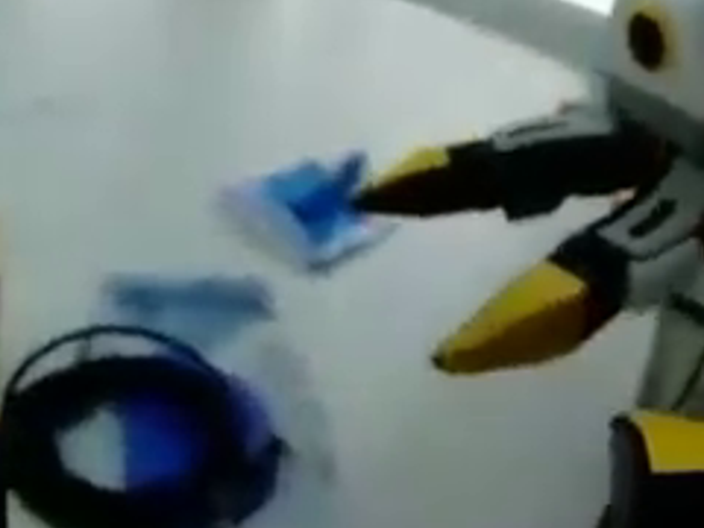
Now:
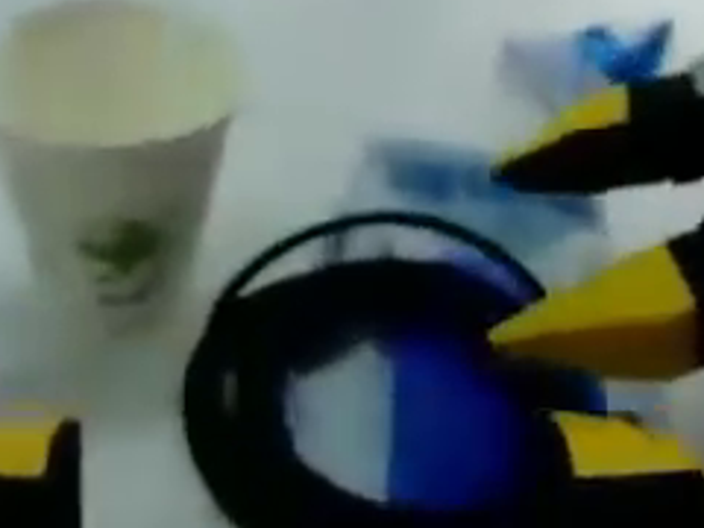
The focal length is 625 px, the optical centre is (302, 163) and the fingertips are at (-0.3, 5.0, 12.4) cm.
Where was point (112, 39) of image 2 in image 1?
out of view
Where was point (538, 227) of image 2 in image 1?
[217, 326]
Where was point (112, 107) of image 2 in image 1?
out of view
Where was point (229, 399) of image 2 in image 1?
[23, 445]
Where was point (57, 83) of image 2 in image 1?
out of view
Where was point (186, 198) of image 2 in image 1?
out of view
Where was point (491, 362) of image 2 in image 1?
[181, 408]
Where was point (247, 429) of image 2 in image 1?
[37, 461]
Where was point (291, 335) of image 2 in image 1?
[56, 405]
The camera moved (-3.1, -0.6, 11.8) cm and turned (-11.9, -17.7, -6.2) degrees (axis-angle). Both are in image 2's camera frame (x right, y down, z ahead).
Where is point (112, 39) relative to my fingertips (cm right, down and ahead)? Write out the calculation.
In image 1: out of view, so can't triangulate
Depth ~ 15.9 cm
Right of the camera ~ -5.1 cm
Down from the camera ~ -3.3 cm
Offset = (right, down, depth) - fingertips = (-5.1, -3.3, 15.9) - (-0.3, 5.0, 12.4) = (-4.8, -8.3, 3.5) cm
Would the fingertips close on that exact spot? no
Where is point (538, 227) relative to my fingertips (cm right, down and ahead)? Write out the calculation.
In image 1: (217, 326)
Lens distortion: too large to triangulate
Depth ~ 22.8 cm
Right of the camera ~ 9.1 cm
Down from the camera ~ 2.5 cm
Offset = (right, down, depth) - fingertips = (9.1, 2.5, 22.8) - (-0.3, 5.0, 12.4) = (9.4, -2.5, 10.4) cm
Would the fingertips close on that exact spot? no
